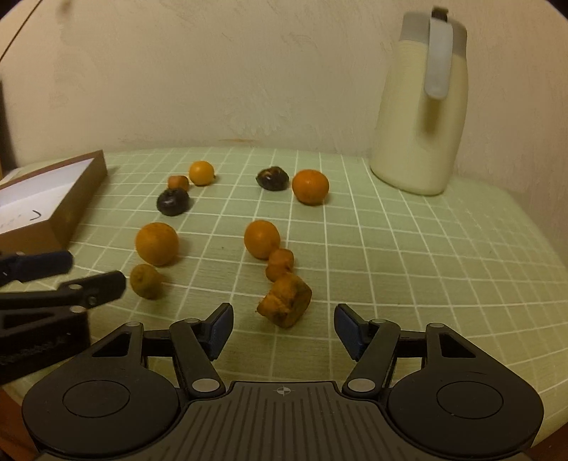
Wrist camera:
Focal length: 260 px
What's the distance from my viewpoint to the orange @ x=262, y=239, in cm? ~22.3 centimeters
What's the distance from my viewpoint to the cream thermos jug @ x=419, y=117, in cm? ~27.8 centimeters
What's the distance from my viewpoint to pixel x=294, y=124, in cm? ~43.6 centimeters
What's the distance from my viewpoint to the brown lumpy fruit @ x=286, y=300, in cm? ~16.8 centimeters
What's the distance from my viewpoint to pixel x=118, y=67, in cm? ~35.9 centimeters
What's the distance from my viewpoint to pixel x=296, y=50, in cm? ~35.0 centimeters
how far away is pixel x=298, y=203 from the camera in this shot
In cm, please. ~31.0 centimeters
